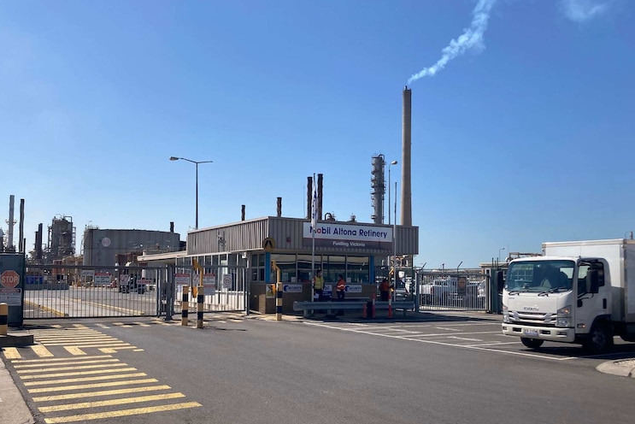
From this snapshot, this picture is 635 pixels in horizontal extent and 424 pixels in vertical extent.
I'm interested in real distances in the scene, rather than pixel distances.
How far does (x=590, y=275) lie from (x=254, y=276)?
1717 cm

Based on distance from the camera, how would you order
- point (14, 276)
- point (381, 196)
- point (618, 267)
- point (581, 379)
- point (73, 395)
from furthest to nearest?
1. point (381, 196)
2. point (14, 276)
3. point (618, 267)
4. point (581, 379)
5. point (73, 395)

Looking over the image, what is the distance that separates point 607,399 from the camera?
9.15 metres

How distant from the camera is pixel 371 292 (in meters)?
29.8

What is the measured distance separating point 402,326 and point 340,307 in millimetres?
3717

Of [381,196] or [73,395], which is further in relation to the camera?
[381,196]

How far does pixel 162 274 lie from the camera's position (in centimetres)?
2412

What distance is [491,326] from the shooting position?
22.8 m

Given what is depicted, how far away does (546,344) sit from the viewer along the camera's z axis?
1742 centimetres

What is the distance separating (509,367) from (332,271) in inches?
688

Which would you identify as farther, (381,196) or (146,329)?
(381,196)

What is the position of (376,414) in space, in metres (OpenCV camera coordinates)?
(0.77, 2.66, 7.77)

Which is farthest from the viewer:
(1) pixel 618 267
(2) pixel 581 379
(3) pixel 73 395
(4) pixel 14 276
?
(4) pixel 14 276

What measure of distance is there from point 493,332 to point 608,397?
1116 centimetres

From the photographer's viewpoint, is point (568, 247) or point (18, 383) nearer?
point (18, 383)

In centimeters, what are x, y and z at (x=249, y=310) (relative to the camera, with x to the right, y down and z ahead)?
(-313, 452, 2695)

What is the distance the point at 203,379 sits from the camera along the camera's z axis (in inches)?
399

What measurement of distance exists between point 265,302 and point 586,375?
55.5 ft

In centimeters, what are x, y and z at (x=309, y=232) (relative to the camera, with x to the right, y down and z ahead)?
(-37, 100, 2800)

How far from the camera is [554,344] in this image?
17159 mm

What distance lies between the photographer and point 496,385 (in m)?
10.2

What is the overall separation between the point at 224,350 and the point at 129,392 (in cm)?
508

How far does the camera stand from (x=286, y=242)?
2729cm
